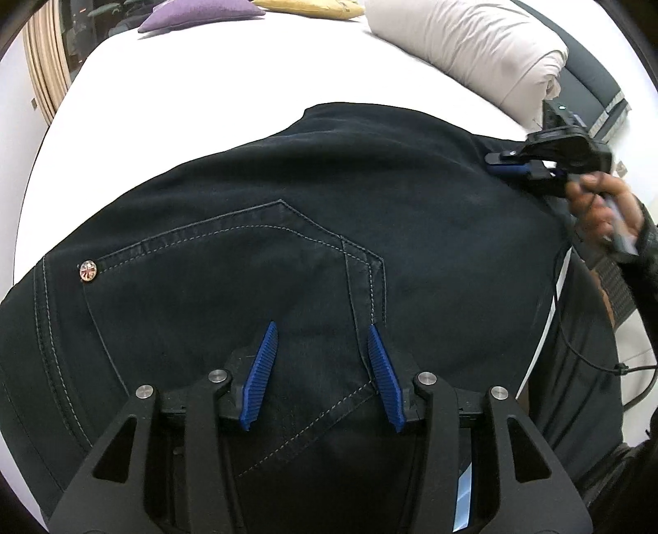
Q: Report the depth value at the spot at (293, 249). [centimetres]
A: 13.7 centimetres or so.
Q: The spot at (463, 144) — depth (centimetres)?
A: 22.9 centimetres.
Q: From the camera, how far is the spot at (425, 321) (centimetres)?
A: Close to 13.5 centimetres.
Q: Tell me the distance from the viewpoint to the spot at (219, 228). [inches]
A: Roughly 5.1 inches.
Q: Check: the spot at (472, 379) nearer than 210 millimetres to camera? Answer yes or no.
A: Yes
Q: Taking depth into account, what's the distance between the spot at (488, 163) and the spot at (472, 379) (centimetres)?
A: I'd say 23.8 centimetres.
